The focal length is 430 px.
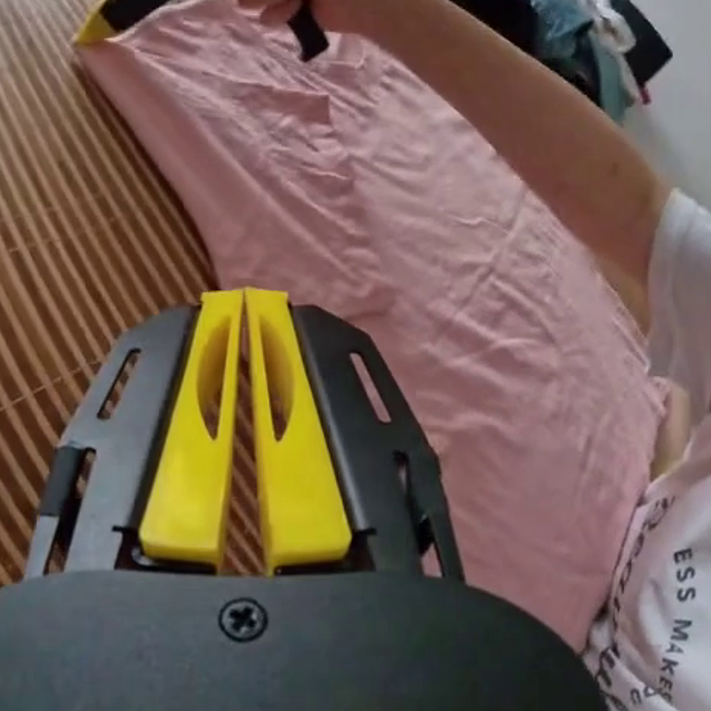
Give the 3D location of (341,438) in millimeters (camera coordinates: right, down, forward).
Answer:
(-2, 16, 85)

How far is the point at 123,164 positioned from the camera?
0.861ft

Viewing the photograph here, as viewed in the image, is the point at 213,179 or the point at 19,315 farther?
the point at 213,179

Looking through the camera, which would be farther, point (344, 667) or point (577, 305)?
point (577, 305)

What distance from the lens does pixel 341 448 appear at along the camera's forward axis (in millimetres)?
83

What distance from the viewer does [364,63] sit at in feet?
1.714

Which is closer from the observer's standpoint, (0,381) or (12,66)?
(0,381)

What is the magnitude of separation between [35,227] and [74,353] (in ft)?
0.297

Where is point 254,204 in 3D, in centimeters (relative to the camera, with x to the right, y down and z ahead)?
(-7.4, -11.6, 30.9)

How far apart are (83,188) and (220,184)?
104mm

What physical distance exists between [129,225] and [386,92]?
433mm

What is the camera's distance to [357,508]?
0.074m

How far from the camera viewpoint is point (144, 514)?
6.5 cm

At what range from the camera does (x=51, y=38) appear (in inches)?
9.61

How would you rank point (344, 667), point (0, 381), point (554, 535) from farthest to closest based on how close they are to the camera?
point (554, 535), point (0, 381), point (344, 667)

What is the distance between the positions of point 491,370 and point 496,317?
0.226 feet

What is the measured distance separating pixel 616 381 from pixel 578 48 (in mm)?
932

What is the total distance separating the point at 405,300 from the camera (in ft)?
1.285

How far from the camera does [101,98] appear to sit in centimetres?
26.5

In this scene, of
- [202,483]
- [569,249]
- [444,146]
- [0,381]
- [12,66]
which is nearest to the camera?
[202,483]

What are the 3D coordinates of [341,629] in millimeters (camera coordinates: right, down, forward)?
(0, 36, 52)

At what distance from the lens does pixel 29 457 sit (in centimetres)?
18.0

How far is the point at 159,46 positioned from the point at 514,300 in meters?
0.481
